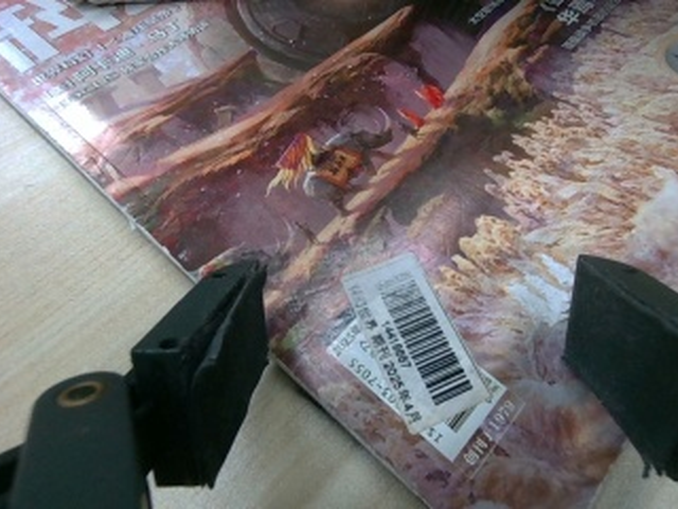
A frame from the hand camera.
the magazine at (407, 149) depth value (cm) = 13.4
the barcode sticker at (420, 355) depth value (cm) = 10.2
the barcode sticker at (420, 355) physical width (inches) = 0.7
